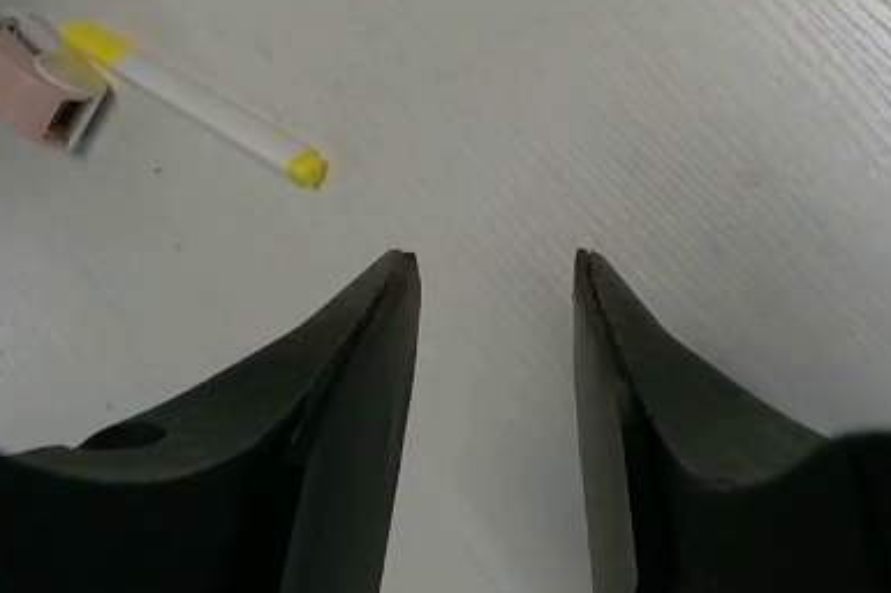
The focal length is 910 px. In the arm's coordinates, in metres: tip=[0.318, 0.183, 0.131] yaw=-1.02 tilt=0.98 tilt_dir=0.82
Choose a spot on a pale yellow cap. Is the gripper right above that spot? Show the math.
Pale yellow cap: at (82, 33)
Going straight down, the gripper lands at: (664, 249)
Offset right in the image ~ -0.221 m
Offset up in the image ~ 0.076 m
Image right, in the arm's axes = (cos(yaw), sin(yaw)) = (cos(-1.02), sin(-1.02)) = (0.523, -0.852)
Image up, in the arm's axes = (-sin(yaw), cos(yaw)) = (0.852, 0.523)
Move = offset right * image right + offset up * image up = -0.221 * (0.523, -0.852) + 0.076 * (0.852, 0.523) = (-0.051, 0.228) m
Target = tip + move = (0.318, 0.183) + (-0.051, 0.228) = (0.267, 0.411) m
Length of the move = sqrt((-0.051)**2 + 0.228**2) = 0.234 m
Lined up (within 0.02 m)? 0.234 >= 0.02, so no
